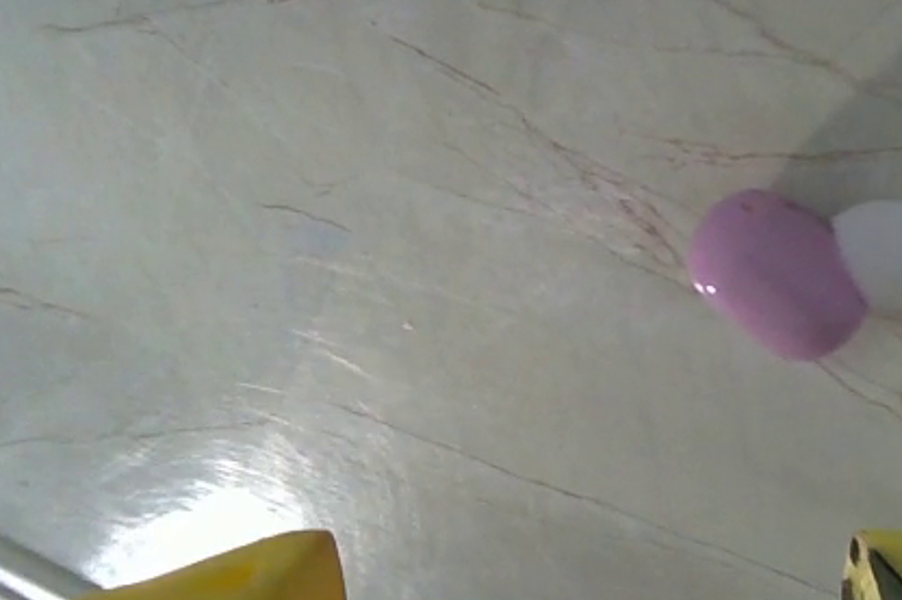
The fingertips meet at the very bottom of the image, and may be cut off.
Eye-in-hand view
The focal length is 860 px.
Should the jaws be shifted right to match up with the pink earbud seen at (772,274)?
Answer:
Yes.
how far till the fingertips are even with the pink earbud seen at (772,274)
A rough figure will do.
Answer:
19mm.
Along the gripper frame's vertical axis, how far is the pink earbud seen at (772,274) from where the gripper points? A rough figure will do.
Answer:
Up: 27mm.
